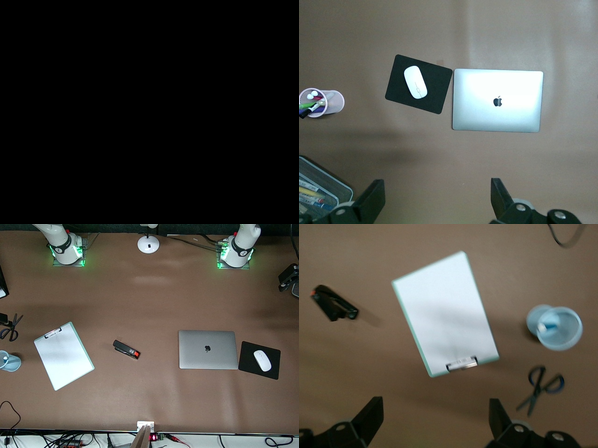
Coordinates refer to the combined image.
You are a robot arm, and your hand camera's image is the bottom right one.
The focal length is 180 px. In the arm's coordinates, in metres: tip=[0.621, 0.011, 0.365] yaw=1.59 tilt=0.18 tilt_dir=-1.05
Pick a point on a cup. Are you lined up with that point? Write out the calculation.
Cup: at (560, 336)
Going straight down, the gripper lands at: (464, 332)
Error right in the picture ≈ 0.236 m
Error up in the picture ≈ 0.001 m
Picture right, in the arm's axes = (cos(yaw), sin(yaw)) = (cos(1.59), sin(1.59)) = (-0.019, 1.000)
Picture up, in the arm's axes = (-sin(yaw), cos(yaw)) = (-1.000, -0.019)
Move = error right · picture right + error up · picture up = 0.236 · (-0.019, 1.000) + 0.001 · (-1.000, -0.019) = (-0.005, 0.236) m
Target = tip + move = (0.621, 0.011) + (-0.005, 0.236) = (0.616, 0.247) m
Distance to move = √((-0.005)² + 0.236²) = 0.236 m
Lined up (within 0.02 m)? 0.236 ≥ 0.02, so no
